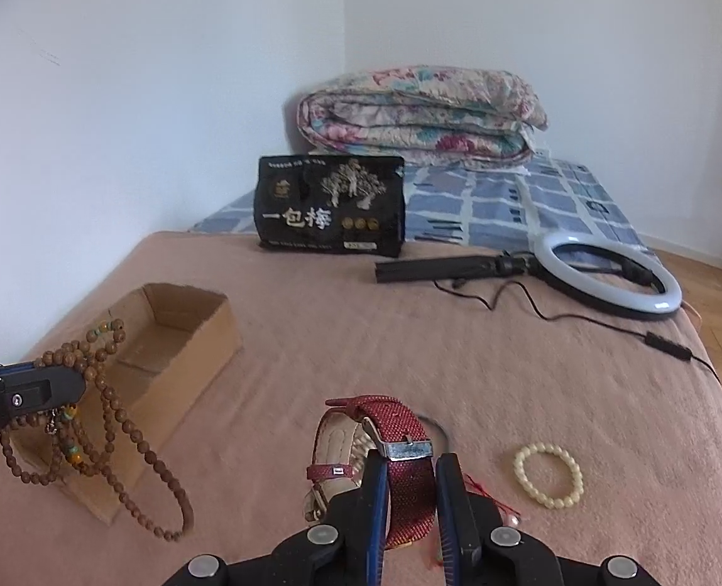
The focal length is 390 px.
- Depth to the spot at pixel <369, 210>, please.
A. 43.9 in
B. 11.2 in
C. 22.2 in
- C. 22.2 in
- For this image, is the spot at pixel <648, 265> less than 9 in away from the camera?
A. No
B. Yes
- A. No
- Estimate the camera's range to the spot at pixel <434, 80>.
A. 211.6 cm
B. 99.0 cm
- B. 99.0 cm
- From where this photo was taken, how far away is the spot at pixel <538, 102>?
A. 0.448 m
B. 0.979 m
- B. 0.979 m
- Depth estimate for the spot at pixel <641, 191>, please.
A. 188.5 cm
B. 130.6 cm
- B. 130.6 cm
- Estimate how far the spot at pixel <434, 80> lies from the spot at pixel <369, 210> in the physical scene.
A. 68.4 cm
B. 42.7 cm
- A. 68.4 cm
